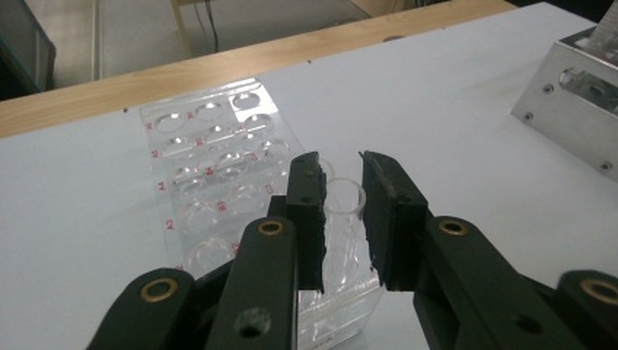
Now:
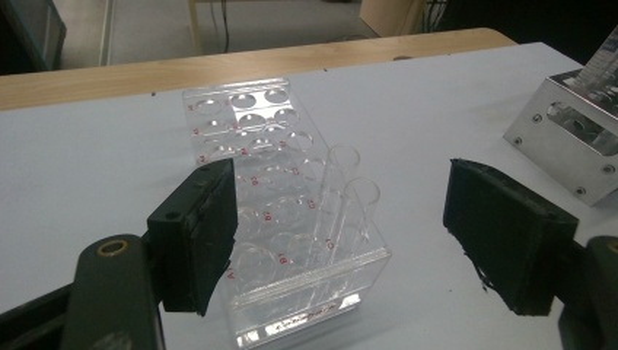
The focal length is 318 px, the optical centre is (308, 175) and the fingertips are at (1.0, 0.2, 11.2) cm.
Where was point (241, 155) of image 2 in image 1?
[206, 176]
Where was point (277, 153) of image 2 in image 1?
[249, 169]
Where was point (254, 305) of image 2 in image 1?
out of view
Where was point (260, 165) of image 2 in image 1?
[228, 186]
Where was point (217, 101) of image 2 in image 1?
[180, 114]
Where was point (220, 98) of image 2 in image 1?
[183, 110]
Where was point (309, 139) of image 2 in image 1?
[286, 147]
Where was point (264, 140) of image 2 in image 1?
[235, 154]
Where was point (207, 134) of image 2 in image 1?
[169, 154]
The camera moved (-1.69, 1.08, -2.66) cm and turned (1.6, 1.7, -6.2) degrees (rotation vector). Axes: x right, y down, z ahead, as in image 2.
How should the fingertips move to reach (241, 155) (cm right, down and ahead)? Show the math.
In image 1: (206, 176)
Lens distortion: small
With the camera's turn undone = (206, 176) rotated by (-1.6, -1.7, 6.2) degrees = (196, 173)
Shift in x = 196 - 241 = -45 px
Pixels from centre = 196 - 308 = -112 px
Depth = (focal length × move right - pixels from centre × move ahead) / shift = (318 × (-1.69) - (-112) × (-2.66)) / (-45) = (-537.42 - 297.92) / (-45) = -835.34 / (-45) = 18.6 cm
Right of the camera = (x - centre x) × depth / focal length = (241 - 308) × 18.6 / 318 = -3.9 cm
Down from the camera = (y - centre y) × depth / focal length = (155 - 175) × 18.6 / 318 = -1.2 cm
From the fingertips = (right, down, depth) - fingertips = (-3.9, -1.2, 18.6) - (1.0, 0.2, 11.2) = (-4.9, -1.4, 7.4) cm
Would the fingertips close on that exact spot? no
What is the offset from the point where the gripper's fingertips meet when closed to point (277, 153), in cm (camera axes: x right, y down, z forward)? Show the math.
In image 1: (249, 169)
Lens distortion: small
With the camera's turn undone = (249, 169) rotated by (-1.6, -1.7, 6.2) degrees = (240, 171)
Shift in x = 240 - 277 = -37 px
Pixels from centre = 240 - 308 = -68 px
Depth = (focal length × move right - pixels from centre × move ahead) / shift = (318 × (-1.69) - (-68) × (-2.66)) / (-37) = (-537.42 - 180.88) / (-37) = -718.3 / (-37) = 19.4 cm
Right of the camera = (x - centre x) × depth / focal length = (277 - 308) × 19.4 / 318 = -1.9 cm
Down from the camera = (y - centre y) × depth / focal length = (153 - 175) × 19.4 / 318 = -1.3 cm
From the fingertips = (right, down, depth) - fingertips = (-1.9, -1.3, 19.4) - (1.0, 0.2, 11.2) = (-2.9, -1.5, 8.2) cm
Would the fingertips close on that exact spot? no
